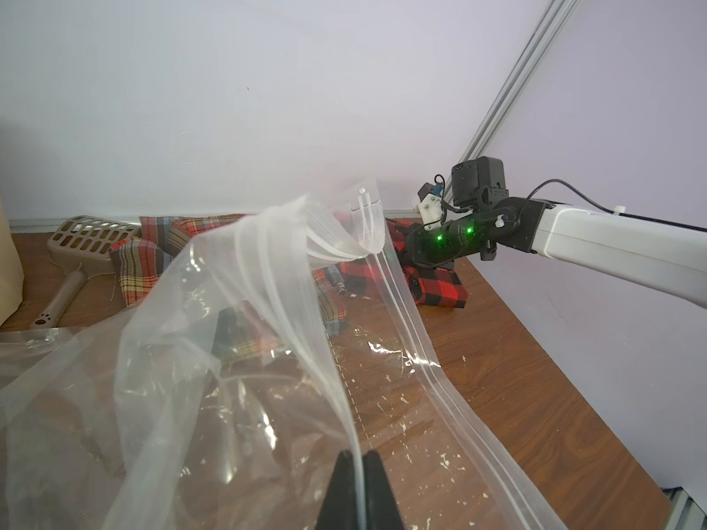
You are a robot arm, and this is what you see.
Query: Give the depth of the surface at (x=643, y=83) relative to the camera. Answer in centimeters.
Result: 47.3 centimeters
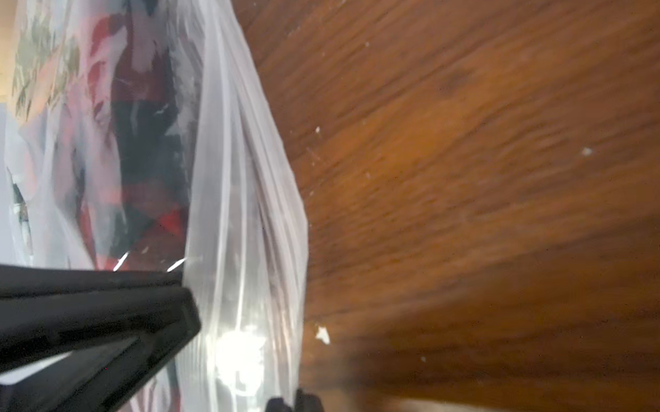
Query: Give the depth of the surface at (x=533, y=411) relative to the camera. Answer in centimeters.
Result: 8.0 centimeters
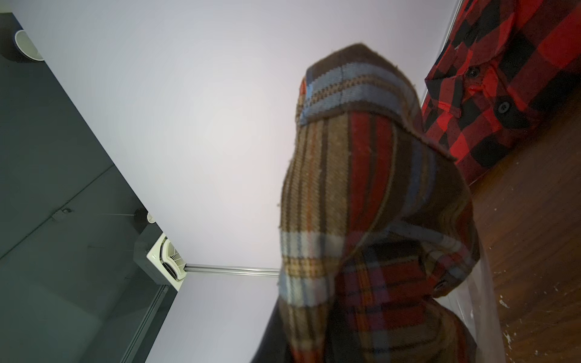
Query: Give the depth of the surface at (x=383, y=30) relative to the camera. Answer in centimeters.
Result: 39.1 centimeters
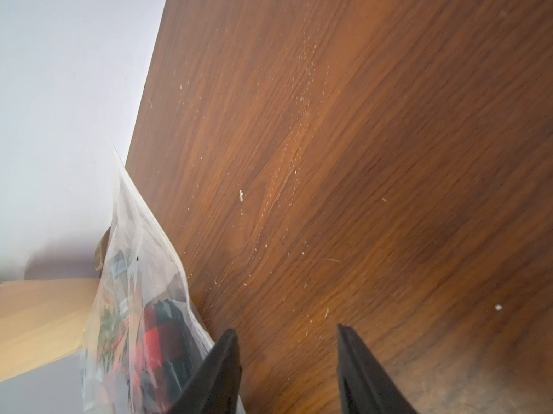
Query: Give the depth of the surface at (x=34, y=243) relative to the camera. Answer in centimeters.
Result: 52.6 centimeters
